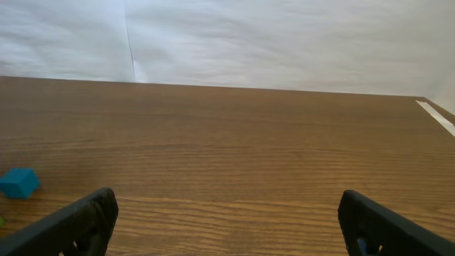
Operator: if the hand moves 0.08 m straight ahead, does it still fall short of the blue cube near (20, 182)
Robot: yes
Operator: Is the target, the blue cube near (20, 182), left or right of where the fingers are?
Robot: left
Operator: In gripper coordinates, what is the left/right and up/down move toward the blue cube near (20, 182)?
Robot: left by 0.261 m and down by 0.121 m
